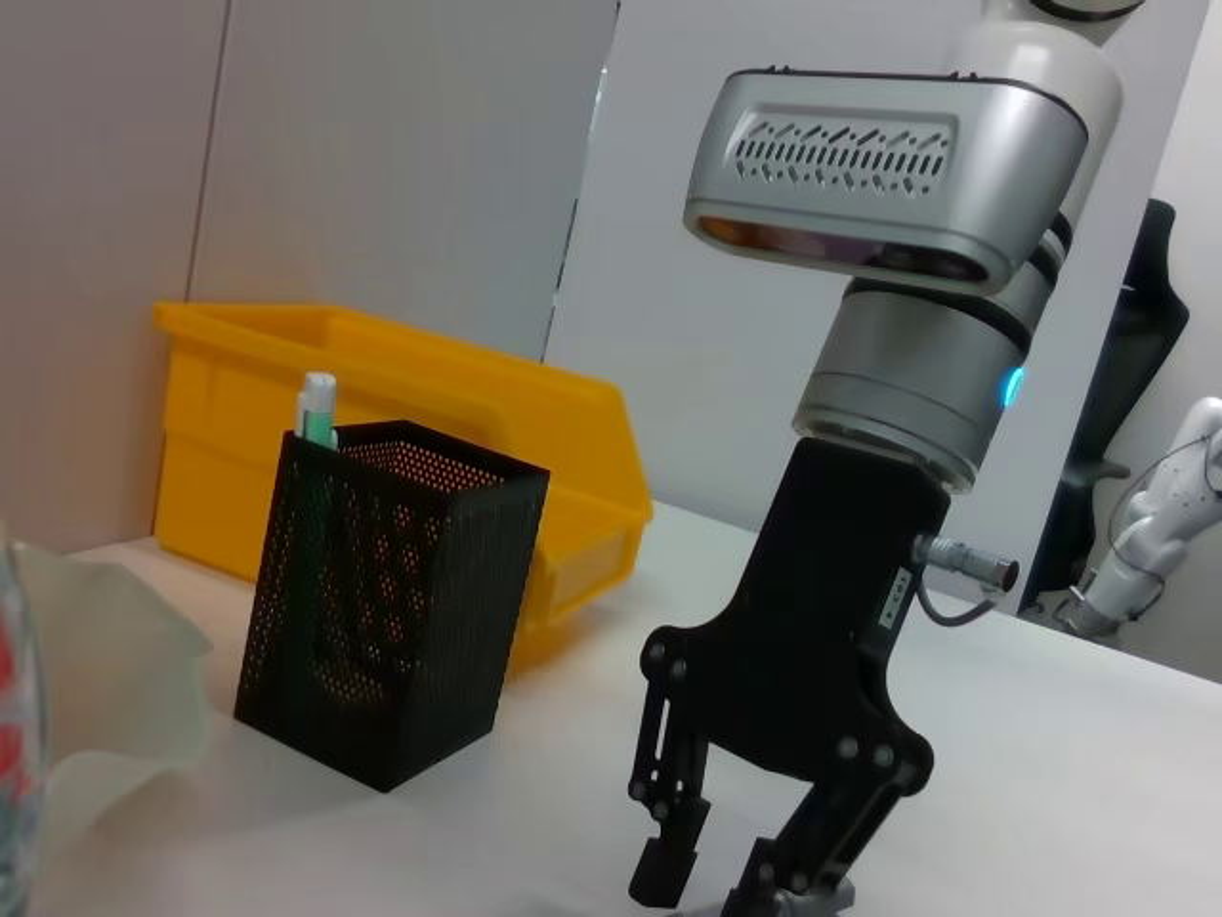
width of the pen holder at [392, 604] - 97 mm.
nearest pick (the green-capped glue tube at [316, 407], the trash can at [419, 411]) - The green-capped glue tube.
distance the pen holder at [392, 604] to the green-capped glue tube at [316, 407] - 77 mm.
the pen holder at [392, 604] maximum length - 137 mm.
